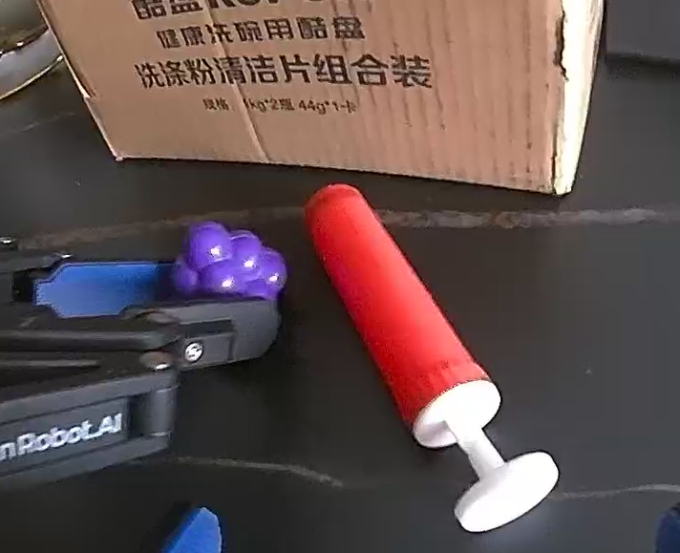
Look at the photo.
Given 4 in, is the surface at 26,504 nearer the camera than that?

No

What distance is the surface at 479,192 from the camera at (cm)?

22.3

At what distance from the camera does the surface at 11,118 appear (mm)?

417

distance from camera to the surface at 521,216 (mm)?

209

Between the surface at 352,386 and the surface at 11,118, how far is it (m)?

0.401

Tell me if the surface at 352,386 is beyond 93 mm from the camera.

Yes

